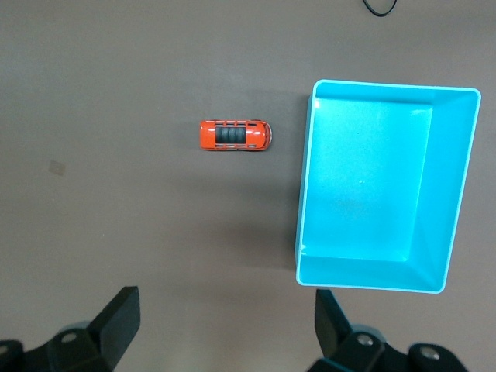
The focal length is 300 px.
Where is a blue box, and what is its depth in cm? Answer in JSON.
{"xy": [388, 146], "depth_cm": 53.8}
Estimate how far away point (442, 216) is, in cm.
48.7
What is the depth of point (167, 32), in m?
0.52
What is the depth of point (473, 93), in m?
0.43
